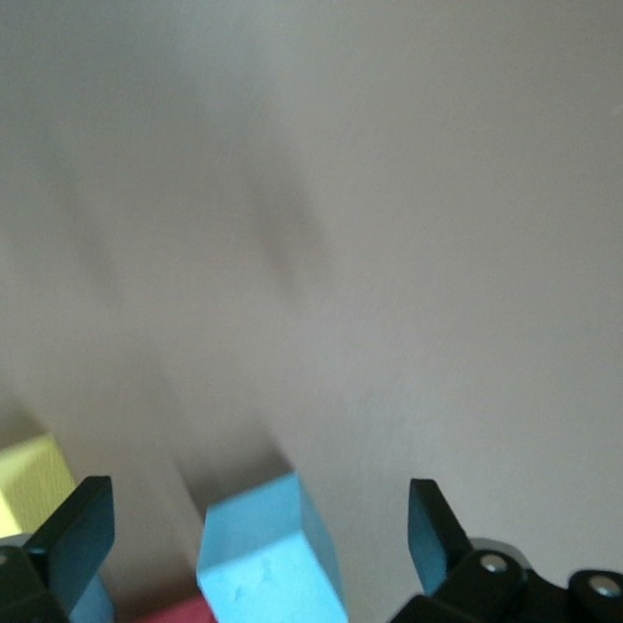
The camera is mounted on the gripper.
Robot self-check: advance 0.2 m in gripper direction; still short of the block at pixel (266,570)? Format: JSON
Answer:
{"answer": false}
